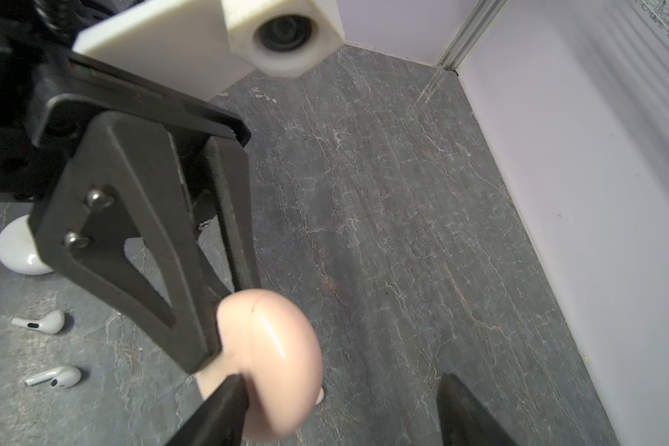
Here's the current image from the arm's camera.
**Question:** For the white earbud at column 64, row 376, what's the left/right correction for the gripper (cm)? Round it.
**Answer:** left 20cm

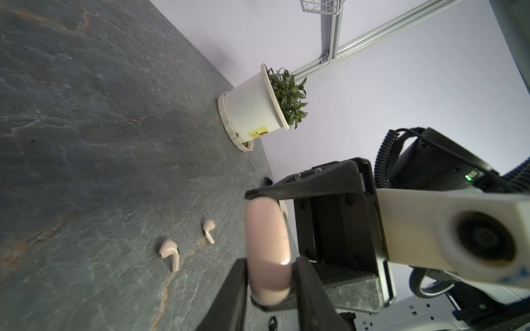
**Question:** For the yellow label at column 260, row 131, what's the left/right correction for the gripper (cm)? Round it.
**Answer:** left 2cm

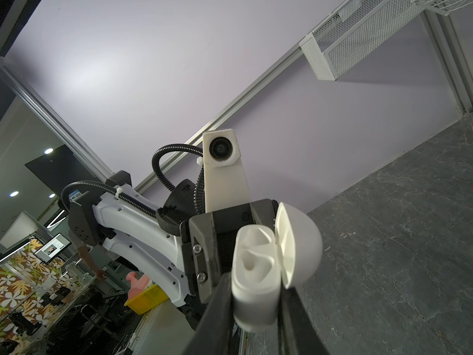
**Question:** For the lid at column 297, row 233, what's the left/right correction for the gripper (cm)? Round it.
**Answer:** right 2cm

